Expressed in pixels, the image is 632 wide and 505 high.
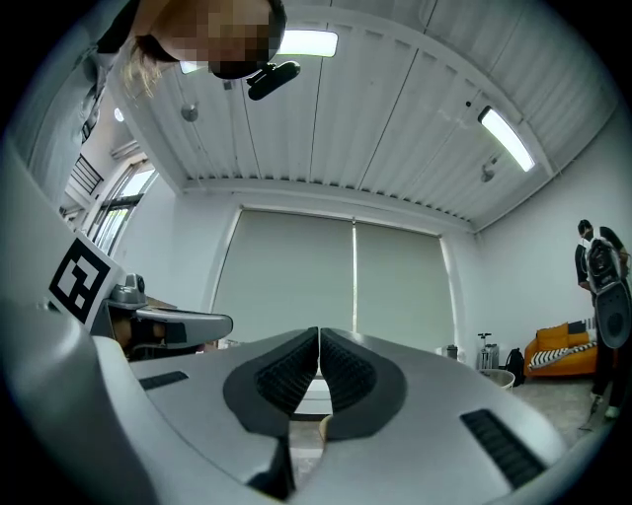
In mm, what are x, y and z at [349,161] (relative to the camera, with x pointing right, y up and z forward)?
(379, 1179, 1722)

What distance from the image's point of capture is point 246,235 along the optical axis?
2.023m

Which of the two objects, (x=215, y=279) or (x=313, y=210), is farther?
(x=313, y=210)

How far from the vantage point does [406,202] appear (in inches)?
86.97

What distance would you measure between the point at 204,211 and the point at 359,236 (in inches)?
94.77

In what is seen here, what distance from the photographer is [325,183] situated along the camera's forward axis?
211.8 cm

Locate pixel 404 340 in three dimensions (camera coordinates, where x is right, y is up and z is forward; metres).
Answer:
(1.137, -1.181, 1.676)

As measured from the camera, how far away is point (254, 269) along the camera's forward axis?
185.0cm

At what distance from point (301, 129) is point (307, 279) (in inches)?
70.18

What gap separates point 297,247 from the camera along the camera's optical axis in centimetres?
203.5

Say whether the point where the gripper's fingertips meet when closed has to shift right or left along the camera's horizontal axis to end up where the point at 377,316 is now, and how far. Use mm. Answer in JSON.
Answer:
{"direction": "right", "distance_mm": 760}

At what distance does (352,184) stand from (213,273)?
2.280 metres

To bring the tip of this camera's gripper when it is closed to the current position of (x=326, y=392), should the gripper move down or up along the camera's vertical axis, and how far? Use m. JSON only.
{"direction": "down", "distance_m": 1.396}

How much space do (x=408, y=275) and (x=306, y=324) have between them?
63.96 inches

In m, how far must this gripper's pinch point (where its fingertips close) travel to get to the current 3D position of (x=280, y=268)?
1.859

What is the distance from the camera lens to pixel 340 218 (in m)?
2.271

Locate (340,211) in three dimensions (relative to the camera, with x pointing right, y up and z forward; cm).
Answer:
(30.6, 61.4, 215.4)

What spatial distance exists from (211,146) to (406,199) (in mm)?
3027

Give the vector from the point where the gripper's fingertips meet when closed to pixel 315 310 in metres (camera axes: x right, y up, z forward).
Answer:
(-0.042, -0.642, 1.635)

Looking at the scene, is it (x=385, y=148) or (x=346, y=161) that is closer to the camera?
(x=385, y=148)

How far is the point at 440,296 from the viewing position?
198.0 centimetres

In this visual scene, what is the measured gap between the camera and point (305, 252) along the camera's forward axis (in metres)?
2.019

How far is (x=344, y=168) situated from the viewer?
182.4 cm

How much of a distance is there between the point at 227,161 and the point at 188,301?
6.403 feet
